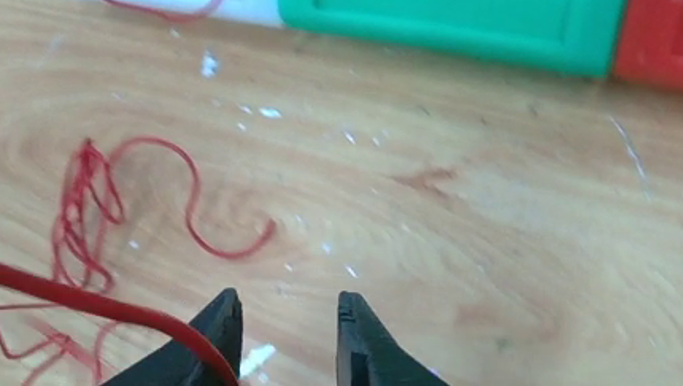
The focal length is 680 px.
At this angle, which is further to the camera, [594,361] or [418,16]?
[418,16]

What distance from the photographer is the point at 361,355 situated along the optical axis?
0.104m

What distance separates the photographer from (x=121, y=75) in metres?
0.319

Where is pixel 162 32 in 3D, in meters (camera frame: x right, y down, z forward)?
(-0.084, -0.075, 0.322)

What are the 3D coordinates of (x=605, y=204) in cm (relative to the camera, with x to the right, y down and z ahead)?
(8.9, 0.4, 23.4)

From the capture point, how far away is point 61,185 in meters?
0.305

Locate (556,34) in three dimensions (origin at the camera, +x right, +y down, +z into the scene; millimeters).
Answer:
(69, -51, 223)

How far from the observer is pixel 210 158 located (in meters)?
0.287

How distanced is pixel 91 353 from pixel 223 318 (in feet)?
0.555

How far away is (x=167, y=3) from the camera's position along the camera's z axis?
28.6 centimetres

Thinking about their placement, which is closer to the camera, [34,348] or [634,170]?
[634,170]

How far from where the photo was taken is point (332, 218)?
0.855 ft

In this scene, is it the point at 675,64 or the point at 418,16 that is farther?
the point at 418,16

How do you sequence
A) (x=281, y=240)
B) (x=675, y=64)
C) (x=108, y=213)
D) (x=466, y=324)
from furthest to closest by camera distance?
1. (x=108, y=213)
2. (x=281, y=240)
3. (x=466, y=324)
4. (x=675, y=64)

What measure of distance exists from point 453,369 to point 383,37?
11.9 centimetres

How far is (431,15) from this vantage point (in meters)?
0.238

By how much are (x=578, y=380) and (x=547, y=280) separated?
3.4 centimetres

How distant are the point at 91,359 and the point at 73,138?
0.345ft

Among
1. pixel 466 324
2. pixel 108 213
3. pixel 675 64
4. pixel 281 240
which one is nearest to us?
pixel 675 64

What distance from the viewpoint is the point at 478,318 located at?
0.231 meters

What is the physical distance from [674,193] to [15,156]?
281 millimetres

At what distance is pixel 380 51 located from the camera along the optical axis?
0.283m

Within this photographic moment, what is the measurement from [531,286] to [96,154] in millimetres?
195
